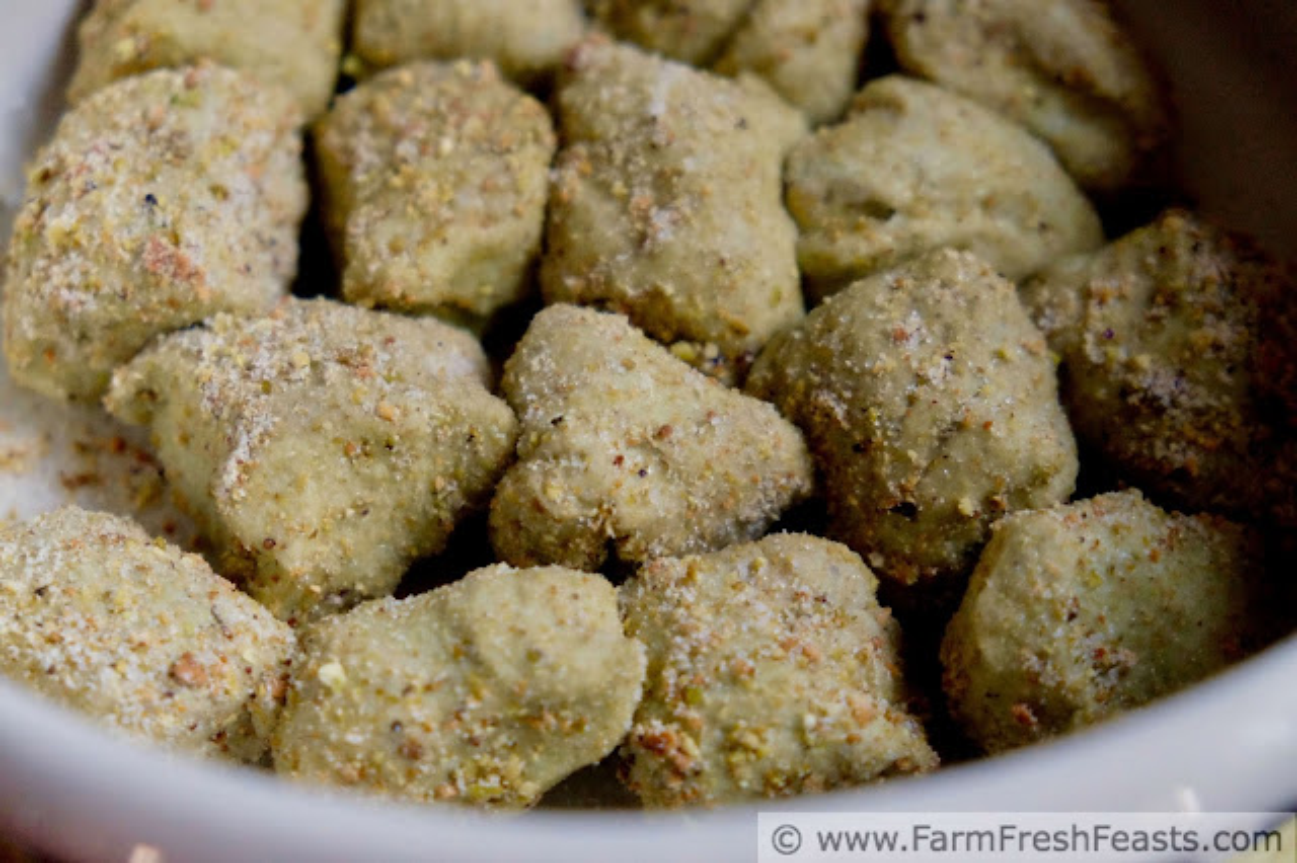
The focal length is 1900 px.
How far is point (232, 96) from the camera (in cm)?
21.7
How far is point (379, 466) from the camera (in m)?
0.199
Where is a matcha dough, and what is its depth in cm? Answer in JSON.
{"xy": [323, 442], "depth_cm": 19.8}
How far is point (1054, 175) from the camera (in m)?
0.224
